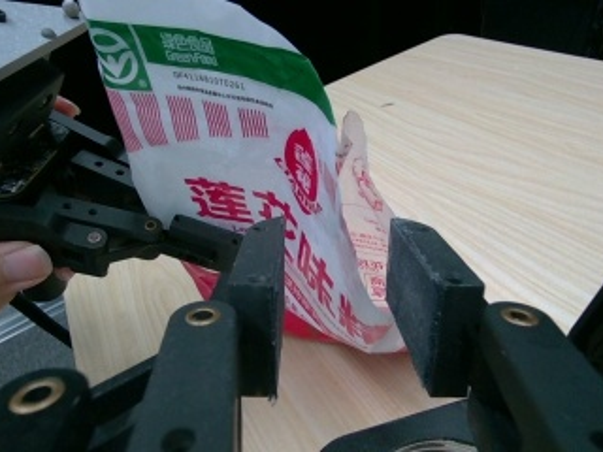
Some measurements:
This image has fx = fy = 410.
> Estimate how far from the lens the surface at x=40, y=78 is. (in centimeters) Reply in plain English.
The surface at x=40, y=78 has a depth from the camera of 14.3 cm.
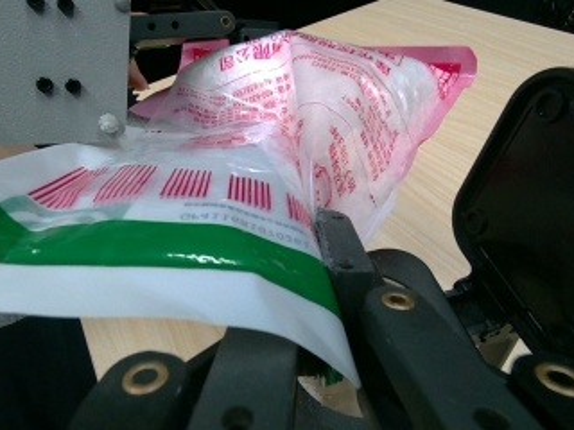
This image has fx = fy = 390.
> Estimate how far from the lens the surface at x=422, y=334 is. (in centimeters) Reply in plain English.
The surface at x=422, y=334 has a depth from the camera of 6.4 cm.
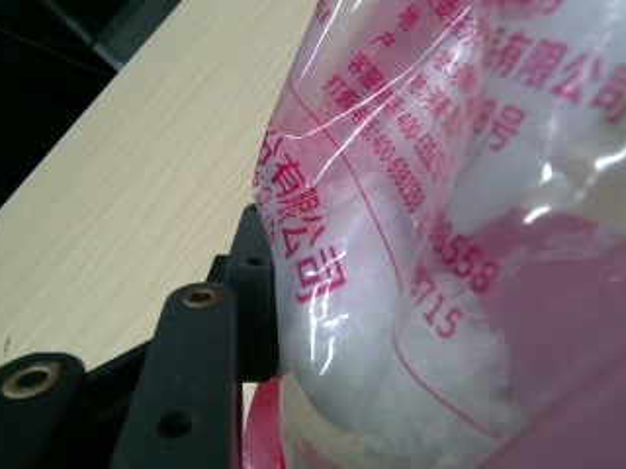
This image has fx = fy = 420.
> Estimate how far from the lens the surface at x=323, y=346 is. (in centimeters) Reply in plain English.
The surface at x=323, y=346 has a depth from the camera of 7.6 cm.
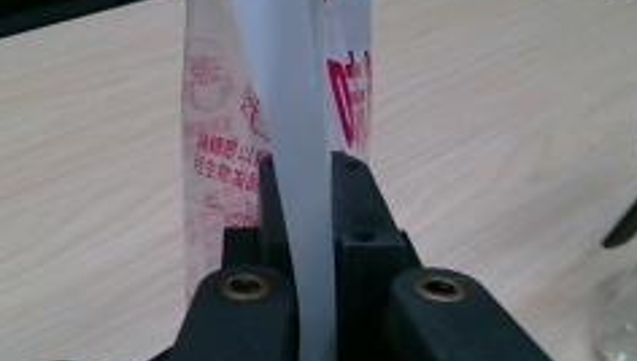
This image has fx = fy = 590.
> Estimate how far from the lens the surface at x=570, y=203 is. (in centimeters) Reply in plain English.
The surface at x=570, y=203 has a depth from the camera of 35.3 cm.
